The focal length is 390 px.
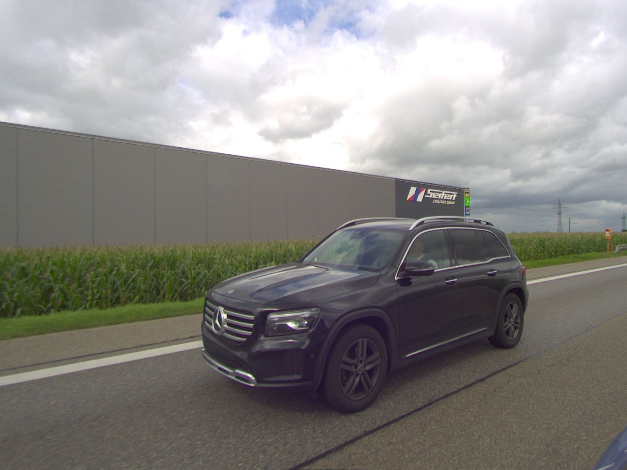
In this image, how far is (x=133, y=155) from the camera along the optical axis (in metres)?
52.7

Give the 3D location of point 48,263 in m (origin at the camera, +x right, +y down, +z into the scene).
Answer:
(-7.72, 0.78, 11.68)

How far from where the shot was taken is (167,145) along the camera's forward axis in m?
55.5

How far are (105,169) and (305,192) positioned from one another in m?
31.9

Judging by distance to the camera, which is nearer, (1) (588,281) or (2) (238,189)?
(1) (588,281)

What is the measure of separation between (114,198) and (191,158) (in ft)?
38.5

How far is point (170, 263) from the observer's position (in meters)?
13.2

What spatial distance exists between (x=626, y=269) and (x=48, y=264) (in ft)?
67.7

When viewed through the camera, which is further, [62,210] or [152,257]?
[62,210]

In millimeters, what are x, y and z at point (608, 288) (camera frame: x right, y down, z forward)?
(7873, 1367, 10093)

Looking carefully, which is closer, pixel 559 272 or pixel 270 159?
pixel 559 272

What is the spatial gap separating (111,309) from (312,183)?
6072 centimetres

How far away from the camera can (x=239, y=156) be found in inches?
2450

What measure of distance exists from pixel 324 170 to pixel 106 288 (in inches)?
2509

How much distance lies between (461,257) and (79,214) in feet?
176

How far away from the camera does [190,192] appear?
189 feet

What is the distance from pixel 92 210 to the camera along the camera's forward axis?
49.7 metres

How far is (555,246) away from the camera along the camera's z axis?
30.5 meters

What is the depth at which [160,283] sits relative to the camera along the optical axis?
1269 cm

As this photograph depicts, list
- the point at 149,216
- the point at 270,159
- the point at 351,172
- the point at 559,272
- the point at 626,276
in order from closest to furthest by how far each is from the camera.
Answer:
1. the point at 626,276
2. the point at 559,272
3. the point at 149,216
4. the point at 270,159
5. the point at 351,172

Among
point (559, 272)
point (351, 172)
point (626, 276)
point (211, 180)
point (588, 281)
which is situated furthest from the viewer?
point (351, 172)

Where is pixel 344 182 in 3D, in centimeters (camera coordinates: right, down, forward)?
(623, -997, 7660)

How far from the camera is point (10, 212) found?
44.8 metres
